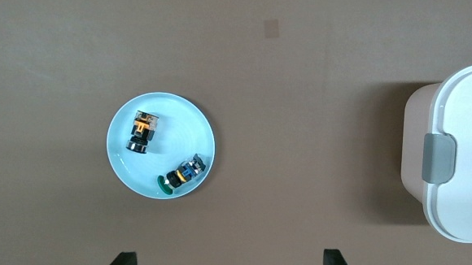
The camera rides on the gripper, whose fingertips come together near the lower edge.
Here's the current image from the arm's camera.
end effector lateral offset to the light blue plate at (175, 121) = 0.124m to the left
end effector lateral offset to the green cap at (164, 185) = 0.139m to the left
end effector lateral offset to the orange switch at (142, 132) = 0.171m to the left
end effector lateral offset to the white lidded box at (469, 151) = 0.286m to the right
